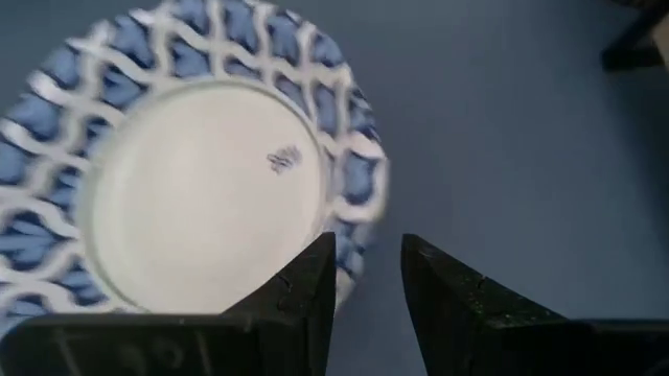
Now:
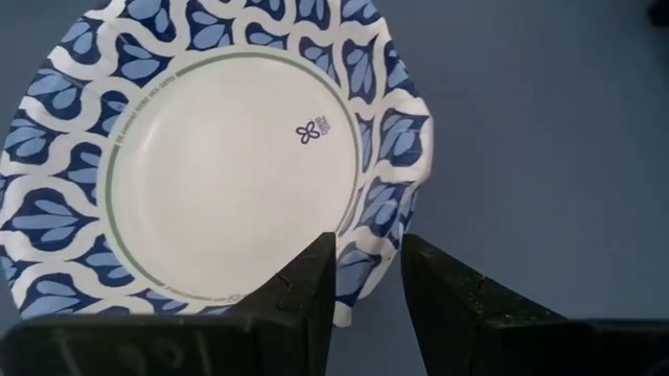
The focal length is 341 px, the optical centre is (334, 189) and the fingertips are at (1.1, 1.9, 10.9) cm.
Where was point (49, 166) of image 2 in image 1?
[27, 187]
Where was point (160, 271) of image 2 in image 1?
[134, 291]
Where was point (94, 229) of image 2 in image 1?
[70, 249]
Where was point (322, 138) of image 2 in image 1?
[293, 166]
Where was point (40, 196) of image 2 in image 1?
[16, 217]
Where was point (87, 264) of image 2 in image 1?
[61, 284]
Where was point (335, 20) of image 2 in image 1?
[304, 59]
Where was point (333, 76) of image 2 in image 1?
[305, 110]
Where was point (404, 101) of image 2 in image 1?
[360, 143]
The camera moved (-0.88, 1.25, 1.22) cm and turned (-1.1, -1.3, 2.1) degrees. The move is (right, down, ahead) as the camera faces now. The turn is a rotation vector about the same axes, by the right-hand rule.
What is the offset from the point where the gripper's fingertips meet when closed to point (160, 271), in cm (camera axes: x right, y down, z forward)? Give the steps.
Same point in image 1: (134, 291)
Lens distortion: small, but the parallax is too slight for a reliable depth
Estimated depth ≈ 15.4 cm
Right of the camera = (x − centre x) × depth / focal length = (160 − 334) × 15.4 / 341 = -7.9 cm
Down from the camera = (y − centre y) × depth / focal length = (271 − 189) × 15.4 / 341 = 3.7 cm
From the fingertips = (right, down, depth) − fingertips = (-7.9, 3.7, 15.4) − (1.1, 1.9, 10.9) = (-9.0, 1.8, 4.5) cm
Between the fingers? no
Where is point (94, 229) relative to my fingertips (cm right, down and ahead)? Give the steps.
Same point in image 1: (70, 249)
Lens distortion: small
With the camera's turn undone = (70, 249) rotated by (1.1, 1.3, -2.1) degrees = (85, 251)
Shift in y = 251 − 229 = 22 px
Pixels from centre = 251 − 189 = 62 px
Depth = (focal length × move down − pixels from centre × move ahead) / shift = (341 × 1.25 − 62 × 1.22) / 22 = (426.25 − 75.64) / 22 = 350.61 / 22 = 15.9 cm
Right of the camera = (x − centre x) × depth / focal length = (94 − 334) × 15.9 / 341 = -11.2 cm
Down from the camera = (y − centre y) × depth / focal length = (229 − 189) × 15.9 / 341 = 1.9 cm
From the fingertips = (right, down, depth) − fingertips = (-11.2, 1.9, 15.9) − (1.1, 1.9, 10.9) = (-12.3, 0.0, 5.0) cm
Between the fingers? no
